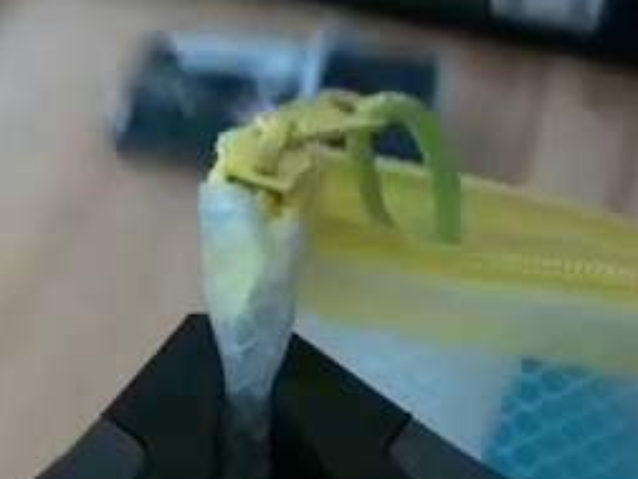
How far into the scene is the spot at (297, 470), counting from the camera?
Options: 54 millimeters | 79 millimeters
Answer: 79 millimeters
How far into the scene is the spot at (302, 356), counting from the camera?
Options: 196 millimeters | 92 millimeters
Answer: 92 millimeters
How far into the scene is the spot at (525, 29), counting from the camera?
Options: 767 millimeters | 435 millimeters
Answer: 435 millimeters
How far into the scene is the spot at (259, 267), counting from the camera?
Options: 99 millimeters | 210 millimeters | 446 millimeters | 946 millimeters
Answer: 99 millimeters
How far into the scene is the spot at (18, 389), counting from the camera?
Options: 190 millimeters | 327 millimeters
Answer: 327 millimeters
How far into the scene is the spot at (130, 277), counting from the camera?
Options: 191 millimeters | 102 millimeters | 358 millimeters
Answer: 358 millimeters
